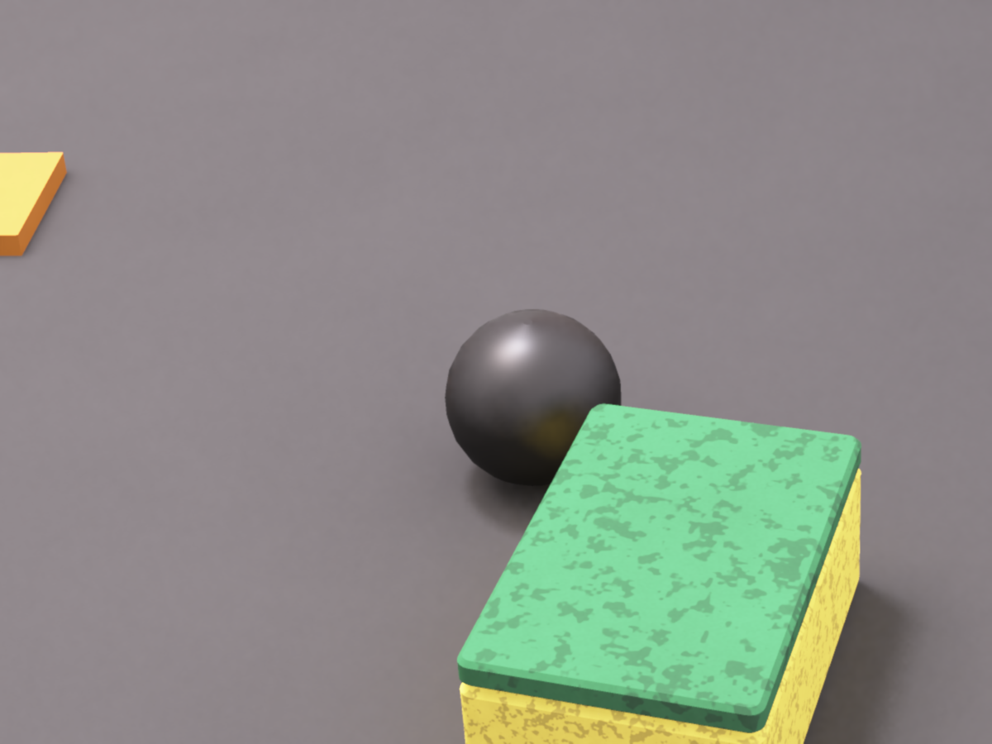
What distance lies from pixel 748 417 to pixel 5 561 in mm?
174

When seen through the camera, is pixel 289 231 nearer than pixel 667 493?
No

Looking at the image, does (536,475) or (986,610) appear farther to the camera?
(536,475)

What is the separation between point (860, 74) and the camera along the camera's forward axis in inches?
27.73

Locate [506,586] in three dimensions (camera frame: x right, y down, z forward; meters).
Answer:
(0.002, 0.041, 0.447)

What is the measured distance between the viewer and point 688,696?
16.43 inches

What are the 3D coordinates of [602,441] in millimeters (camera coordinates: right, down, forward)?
(22, 14, 486)

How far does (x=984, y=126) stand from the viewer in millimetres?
671

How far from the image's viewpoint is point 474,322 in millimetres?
600

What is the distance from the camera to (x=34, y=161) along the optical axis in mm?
680

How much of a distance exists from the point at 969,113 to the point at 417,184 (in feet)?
0.53

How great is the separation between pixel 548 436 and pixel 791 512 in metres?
0.07

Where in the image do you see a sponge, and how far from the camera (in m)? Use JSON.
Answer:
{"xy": [671, 588], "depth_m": 0.443}

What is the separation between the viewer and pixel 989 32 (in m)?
0.72

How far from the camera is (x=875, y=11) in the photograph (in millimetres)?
742

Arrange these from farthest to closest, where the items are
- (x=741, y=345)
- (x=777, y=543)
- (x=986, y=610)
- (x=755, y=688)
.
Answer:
(x=741, y=345) → (x=986, y=610) → (x=777, y=543) → (x=755, y=688)

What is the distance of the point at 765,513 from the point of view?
46.1 centimetres

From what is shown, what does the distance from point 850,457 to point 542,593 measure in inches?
2.89
